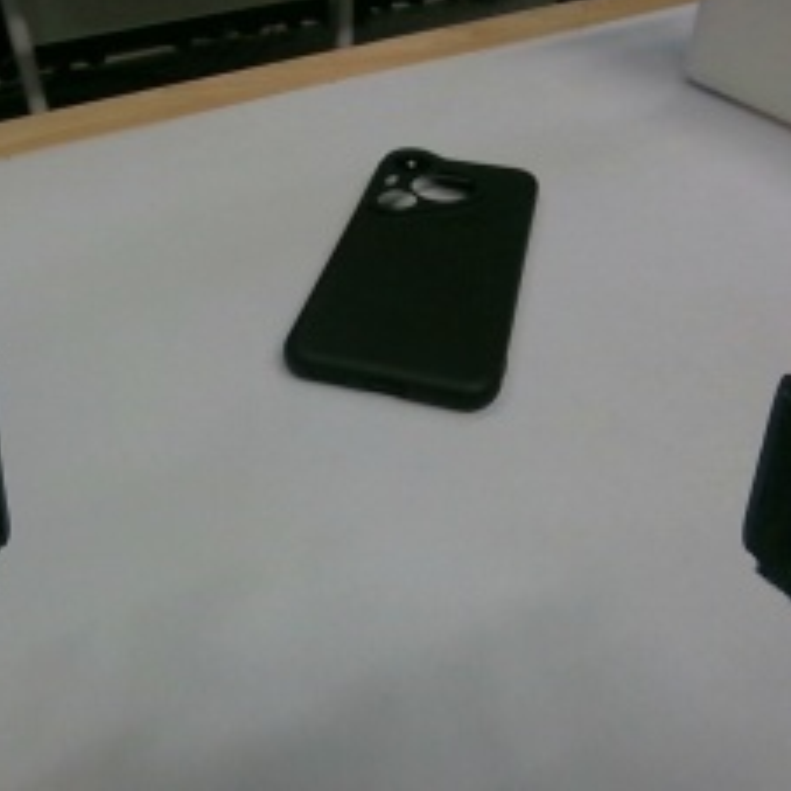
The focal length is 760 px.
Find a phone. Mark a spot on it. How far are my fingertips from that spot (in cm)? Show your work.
Where the fingertips would meet: at (372, 385), depth ≈ 11.2 cm
Phone: at (404, 320), depth ≈ 28.1 cm
Forward = object depth - fingertip depth = 28.1 - 11.2 = 16.9 cm
Right of the fingertips ≈ 2.7 cm
Down from the fingertips ≈ -2.1 cm
Distance = √(forward² + right² + down²) = √(16.9² + 2.7² + (-2.1)²) = 17.2 cm
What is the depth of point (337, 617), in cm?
20.4
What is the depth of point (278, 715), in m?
0.185
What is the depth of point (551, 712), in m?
0.184
